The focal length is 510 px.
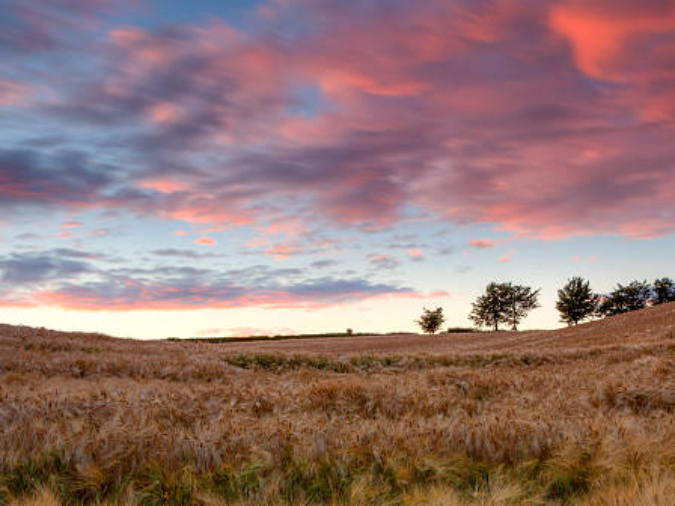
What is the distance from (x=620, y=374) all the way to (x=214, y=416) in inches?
394

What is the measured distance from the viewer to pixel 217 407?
709 cm

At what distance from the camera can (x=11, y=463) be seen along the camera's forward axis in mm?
4393

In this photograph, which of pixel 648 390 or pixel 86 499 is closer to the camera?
pixel 86 499

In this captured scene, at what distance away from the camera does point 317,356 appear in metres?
21.4

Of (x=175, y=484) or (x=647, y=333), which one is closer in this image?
(x=175, y=484)

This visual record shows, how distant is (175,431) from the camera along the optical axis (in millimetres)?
5065

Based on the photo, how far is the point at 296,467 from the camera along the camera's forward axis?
4132mm

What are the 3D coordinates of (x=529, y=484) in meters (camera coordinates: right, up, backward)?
(1.48, -1.78, -3.86)

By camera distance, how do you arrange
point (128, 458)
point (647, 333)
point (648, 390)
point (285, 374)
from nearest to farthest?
1. point (128, 458)
2. point (648, 390)
3. point (285, 374)
4. point (647, 333)

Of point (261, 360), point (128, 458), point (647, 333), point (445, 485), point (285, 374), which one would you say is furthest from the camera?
point (647, 333)

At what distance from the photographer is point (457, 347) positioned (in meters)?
49.6

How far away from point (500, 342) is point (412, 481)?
5182cm

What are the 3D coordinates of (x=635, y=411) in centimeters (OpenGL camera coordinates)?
(467, -250, -783)

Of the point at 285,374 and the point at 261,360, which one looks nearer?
the point at 285,374

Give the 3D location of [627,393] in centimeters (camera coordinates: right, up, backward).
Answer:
(494, -240, -851)

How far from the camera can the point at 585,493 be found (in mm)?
3753

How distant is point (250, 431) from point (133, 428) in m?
1.18

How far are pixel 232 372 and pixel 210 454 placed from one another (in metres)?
11.9

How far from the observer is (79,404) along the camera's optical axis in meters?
7.03

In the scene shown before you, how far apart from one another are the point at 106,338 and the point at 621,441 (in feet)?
94.3

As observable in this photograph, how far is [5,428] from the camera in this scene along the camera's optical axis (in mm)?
5176

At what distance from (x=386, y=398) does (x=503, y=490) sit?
4.66 metres
